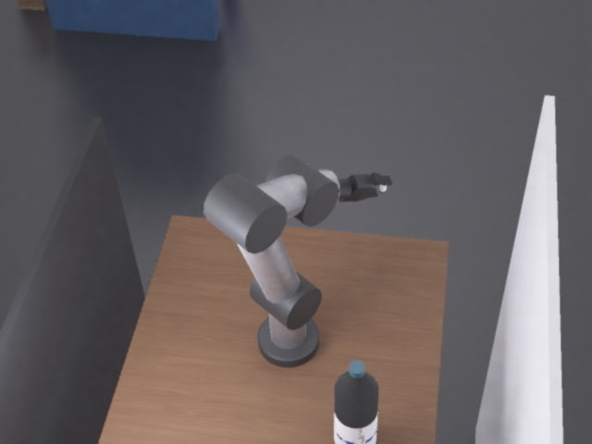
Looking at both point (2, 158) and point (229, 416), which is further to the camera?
point (2, 158)

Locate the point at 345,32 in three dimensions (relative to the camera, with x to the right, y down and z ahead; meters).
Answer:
(0.229, -0.876, 4.537)

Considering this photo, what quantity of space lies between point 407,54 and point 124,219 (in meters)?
2.18

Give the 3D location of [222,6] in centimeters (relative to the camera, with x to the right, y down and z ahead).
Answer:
(-35.3, -103.2, 470.1)

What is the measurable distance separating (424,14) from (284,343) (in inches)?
109.08

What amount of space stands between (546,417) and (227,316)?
0.93 metres

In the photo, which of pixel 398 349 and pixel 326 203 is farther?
pixel 398 349

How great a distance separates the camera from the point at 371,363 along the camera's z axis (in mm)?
2244

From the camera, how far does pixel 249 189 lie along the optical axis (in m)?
1.83

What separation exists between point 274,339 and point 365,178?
16.68 inches

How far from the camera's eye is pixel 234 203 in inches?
71.43

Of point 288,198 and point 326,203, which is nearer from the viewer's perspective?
point 288,198

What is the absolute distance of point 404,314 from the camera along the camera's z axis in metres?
2.33

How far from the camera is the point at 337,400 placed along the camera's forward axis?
192.3 centimetres

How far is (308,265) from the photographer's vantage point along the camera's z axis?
2.44m

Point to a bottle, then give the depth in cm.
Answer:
(356, 406), 190.0 cm

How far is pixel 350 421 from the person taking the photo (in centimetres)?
194.2

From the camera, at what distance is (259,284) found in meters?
2.05
